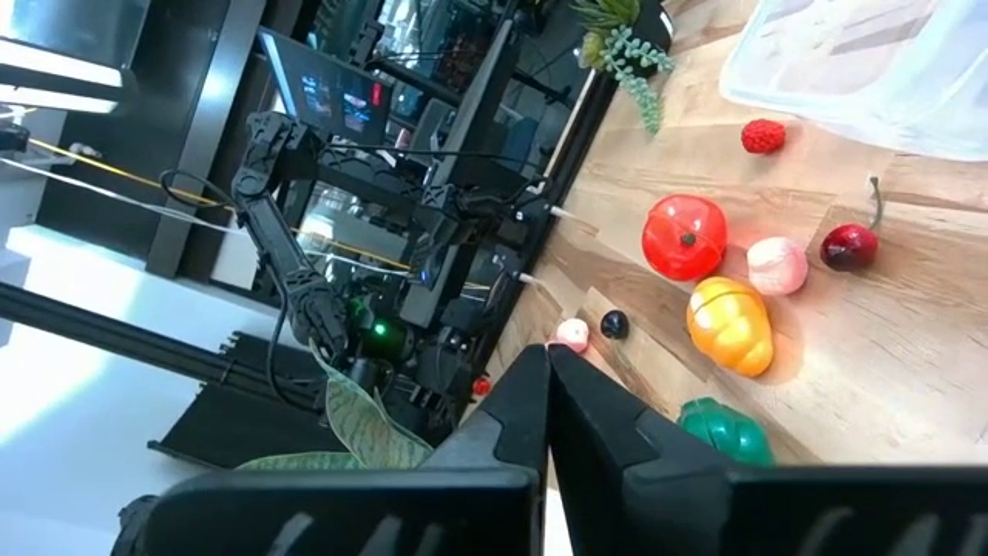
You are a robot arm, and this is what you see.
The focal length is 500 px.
Facing the same way as the lens, would the red toy vegetable at (684, 237) be off to your right or left?
[A] right
[B] left

A

If this photo were printed on thin paper and viewed from the front, which side would the red toy vegetable at (684, 237) be on, left or right?
[A] left
[B] right

B

